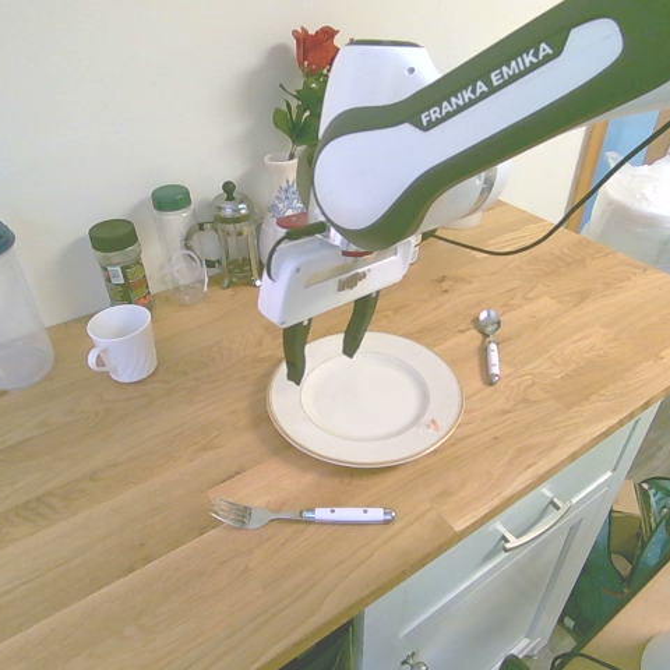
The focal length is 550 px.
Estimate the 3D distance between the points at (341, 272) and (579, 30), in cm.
31.9
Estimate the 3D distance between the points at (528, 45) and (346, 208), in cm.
14.5
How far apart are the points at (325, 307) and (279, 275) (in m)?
0.080
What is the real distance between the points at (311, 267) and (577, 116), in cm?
27.7
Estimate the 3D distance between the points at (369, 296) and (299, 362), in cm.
11.2
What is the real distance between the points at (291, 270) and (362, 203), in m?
0.147
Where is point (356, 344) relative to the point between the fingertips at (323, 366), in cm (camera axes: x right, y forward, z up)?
4.0, 0.7, 2.7
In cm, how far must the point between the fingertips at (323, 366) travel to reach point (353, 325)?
6.1
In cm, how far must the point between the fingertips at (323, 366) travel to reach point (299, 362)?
6.5
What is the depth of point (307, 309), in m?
0.547
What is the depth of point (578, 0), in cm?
27.6
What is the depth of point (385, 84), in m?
0.443
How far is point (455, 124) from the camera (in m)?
0.325
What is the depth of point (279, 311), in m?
0.519
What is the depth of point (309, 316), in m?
0.556
